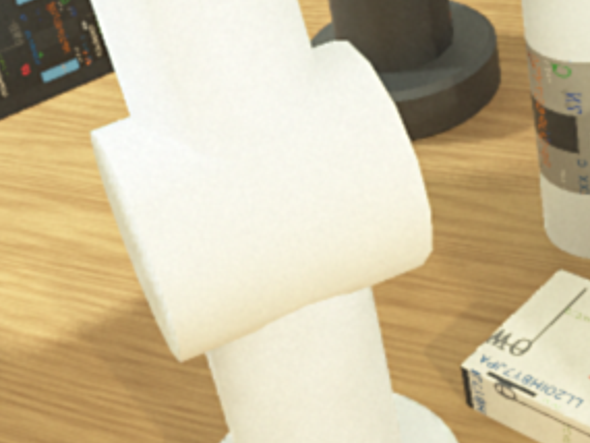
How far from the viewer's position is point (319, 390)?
485 millimetres

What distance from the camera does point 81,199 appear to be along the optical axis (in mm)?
811

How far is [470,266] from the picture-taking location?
698 mm

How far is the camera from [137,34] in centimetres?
42.2

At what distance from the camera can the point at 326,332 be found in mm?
472

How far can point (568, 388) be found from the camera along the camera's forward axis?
0.583 m

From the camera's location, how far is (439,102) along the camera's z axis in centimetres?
77.9
